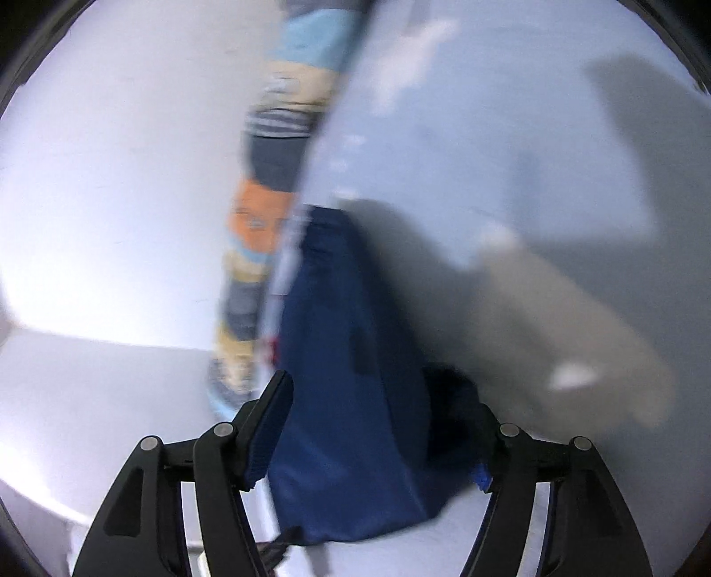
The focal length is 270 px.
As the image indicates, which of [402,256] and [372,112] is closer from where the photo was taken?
[402,256]

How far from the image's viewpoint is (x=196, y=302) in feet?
4.014

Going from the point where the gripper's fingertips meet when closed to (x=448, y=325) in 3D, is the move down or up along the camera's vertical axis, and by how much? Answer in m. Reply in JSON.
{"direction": "up", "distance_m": 0.025}

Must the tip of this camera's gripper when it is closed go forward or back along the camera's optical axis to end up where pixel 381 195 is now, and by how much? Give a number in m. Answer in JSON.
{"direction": "forward", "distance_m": 0.078}

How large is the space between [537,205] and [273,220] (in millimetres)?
577

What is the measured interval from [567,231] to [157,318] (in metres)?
1.618

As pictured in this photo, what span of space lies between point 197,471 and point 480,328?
4.72 inches

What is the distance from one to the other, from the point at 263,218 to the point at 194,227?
0.673 metres

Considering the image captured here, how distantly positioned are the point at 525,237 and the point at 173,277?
139.4 centimetres

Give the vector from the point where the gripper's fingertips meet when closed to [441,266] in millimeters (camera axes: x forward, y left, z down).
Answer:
(13, -42, -56)

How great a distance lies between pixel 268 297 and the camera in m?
0.691

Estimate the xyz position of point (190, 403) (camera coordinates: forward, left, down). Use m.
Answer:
(1.133, 0.871, 0.518)

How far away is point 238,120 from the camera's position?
80.1 cm

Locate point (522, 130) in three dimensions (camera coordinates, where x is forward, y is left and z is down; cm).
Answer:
(9.3, -7.6, -8.1)

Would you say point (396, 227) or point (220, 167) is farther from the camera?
point (220, 167)

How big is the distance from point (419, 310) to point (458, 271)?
3.4 centimetres

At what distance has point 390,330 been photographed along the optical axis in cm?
13.3

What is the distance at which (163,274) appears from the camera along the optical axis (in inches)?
41.75

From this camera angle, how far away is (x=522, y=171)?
9.7 centimetres

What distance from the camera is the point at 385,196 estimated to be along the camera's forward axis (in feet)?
0.661

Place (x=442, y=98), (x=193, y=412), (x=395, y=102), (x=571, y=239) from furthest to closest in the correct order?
(x=193, y=412)
(x=395, y=102)
(x=442, y=98)
(x=571, y=239)

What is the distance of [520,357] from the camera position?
0.095m

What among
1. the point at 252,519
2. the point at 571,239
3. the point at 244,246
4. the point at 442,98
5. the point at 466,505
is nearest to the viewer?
the point at 571,239

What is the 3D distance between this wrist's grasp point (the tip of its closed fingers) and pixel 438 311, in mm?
53

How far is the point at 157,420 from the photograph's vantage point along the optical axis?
0.967 meters

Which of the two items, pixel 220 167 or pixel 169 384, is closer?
pixel 220 167

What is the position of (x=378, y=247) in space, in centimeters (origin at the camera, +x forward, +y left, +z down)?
(20.3, -1.4, -4.1)
